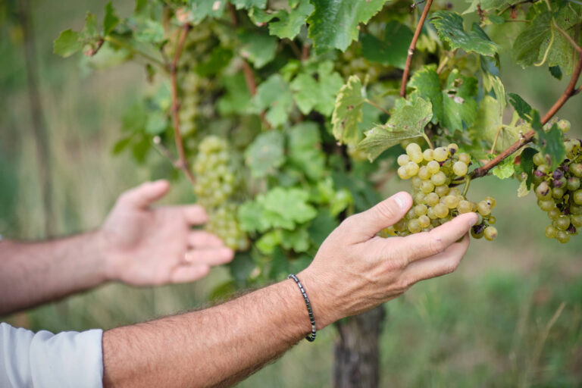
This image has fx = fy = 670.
range the grape cluster at (218, 192) to the beaded bracelet at (308, 308): 244 millimetres
length of the grape cluster at (218, 192): 141 millimetres
the beaded bracelet at (308, 308) longest visible dimension: 68 millimetres
